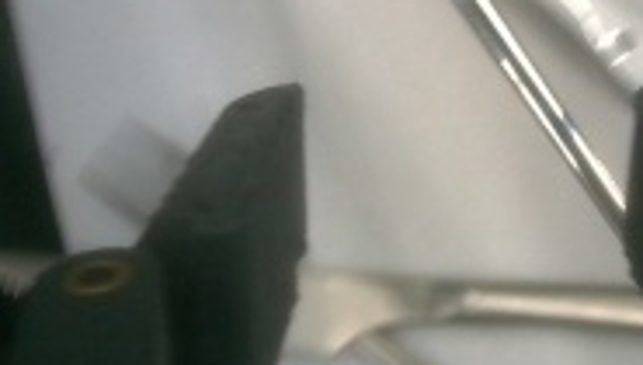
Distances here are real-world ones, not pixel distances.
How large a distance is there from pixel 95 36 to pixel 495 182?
12.3 cm

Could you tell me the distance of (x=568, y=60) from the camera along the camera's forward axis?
0.211 metres

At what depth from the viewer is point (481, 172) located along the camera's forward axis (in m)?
0.210

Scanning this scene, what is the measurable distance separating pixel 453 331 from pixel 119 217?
0.096 meters

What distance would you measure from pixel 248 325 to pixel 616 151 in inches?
6.32

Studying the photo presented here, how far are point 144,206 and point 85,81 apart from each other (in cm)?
4.1

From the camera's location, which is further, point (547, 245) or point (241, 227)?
point (547, 245)

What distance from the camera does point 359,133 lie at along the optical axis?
0.702 feet

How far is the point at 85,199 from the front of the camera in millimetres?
219

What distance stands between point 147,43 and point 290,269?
0.482ft

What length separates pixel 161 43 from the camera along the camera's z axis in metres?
0.223

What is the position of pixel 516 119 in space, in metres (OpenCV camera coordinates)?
(0.055, -0.018, 0.210)

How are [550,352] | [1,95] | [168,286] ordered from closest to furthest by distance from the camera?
[168,286], [550,352], [1,95]

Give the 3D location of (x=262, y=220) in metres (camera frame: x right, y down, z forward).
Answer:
(-0.006, 0.004, 0.080)

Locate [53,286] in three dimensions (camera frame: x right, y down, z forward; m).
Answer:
(-0.023, 0.009, 0.071)

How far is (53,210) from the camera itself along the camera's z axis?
0.223 m

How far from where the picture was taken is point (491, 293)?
0.661ft

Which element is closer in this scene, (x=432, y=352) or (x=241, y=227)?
(x=241, y=227)

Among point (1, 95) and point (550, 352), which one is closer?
point (550, 352)

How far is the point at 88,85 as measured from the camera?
223 mm

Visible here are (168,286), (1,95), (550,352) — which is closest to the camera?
(168,286)

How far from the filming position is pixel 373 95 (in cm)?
21.5

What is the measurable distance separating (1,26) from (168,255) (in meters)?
0.201
